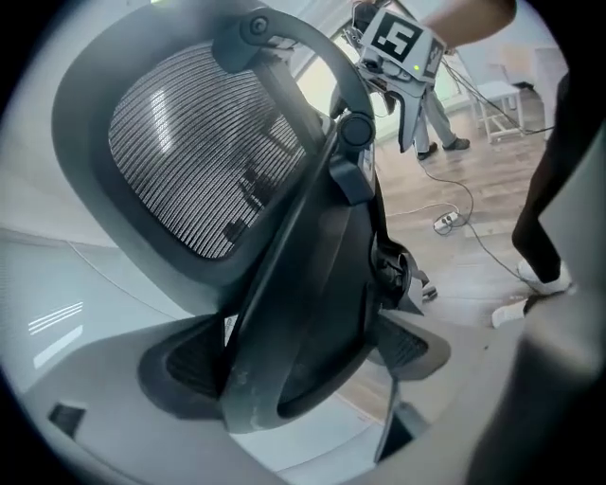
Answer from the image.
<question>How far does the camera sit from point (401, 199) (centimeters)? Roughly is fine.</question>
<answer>122cm</answer>
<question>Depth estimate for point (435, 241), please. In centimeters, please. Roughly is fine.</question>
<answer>79cm</answer>
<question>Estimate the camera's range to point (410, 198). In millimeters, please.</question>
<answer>1137mm</answer>
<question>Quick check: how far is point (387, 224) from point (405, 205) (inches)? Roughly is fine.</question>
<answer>10in</answer>
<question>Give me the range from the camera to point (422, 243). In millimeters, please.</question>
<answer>861mm</answer>
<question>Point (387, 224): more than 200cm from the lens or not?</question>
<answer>no</answer>
